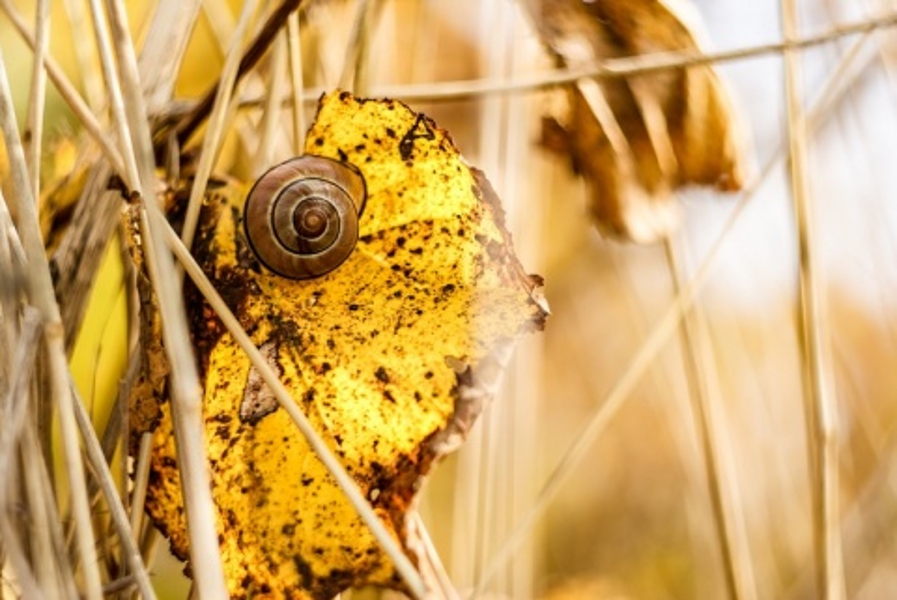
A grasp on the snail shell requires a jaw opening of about 2.0 centimetres.
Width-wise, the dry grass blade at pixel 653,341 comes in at 0.3 centimetres.
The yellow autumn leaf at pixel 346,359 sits 23.8 centimetres from the camera.
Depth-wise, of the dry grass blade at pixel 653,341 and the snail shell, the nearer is the snail shell.
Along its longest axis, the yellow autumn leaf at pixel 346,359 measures 7.8 centimetres.
